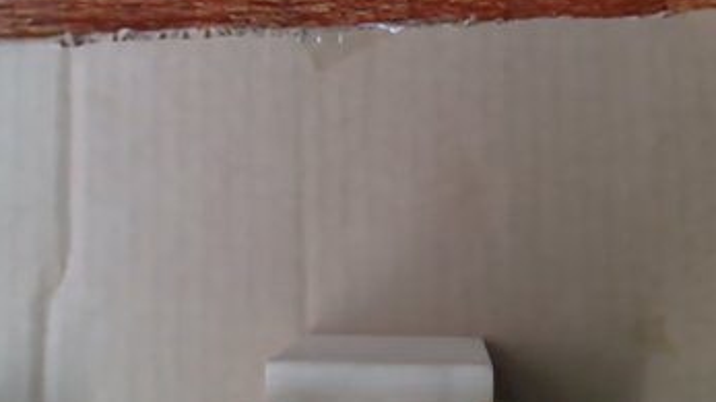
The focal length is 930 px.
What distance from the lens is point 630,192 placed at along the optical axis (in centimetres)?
30.4

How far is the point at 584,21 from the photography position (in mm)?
309

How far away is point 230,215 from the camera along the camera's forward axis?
313 millimetres

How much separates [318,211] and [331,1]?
0.240 ft

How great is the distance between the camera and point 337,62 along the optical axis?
0.313 m

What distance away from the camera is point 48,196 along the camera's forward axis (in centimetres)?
31.8

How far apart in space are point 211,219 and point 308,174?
36mm

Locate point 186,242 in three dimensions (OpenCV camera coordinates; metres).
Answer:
(-0.057, 0.014, 0.314)

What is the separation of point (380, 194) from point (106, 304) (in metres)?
0.098

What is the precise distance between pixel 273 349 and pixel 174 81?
9.6cm

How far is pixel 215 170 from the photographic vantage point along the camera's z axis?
12.36 inches

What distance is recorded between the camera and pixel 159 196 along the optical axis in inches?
12.40

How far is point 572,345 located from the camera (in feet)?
0.994

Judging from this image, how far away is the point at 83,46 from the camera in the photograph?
320 millimetres

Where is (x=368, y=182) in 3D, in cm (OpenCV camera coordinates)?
(0.3, -0.6, 31.0)

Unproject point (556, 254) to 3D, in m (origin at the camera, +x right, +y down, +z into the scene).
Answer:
(0.065, 0.018, 0.304)

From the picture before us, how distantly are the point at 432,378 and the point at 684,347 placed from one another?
10.1cm

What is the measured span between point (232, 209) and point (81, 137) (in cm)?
5.7
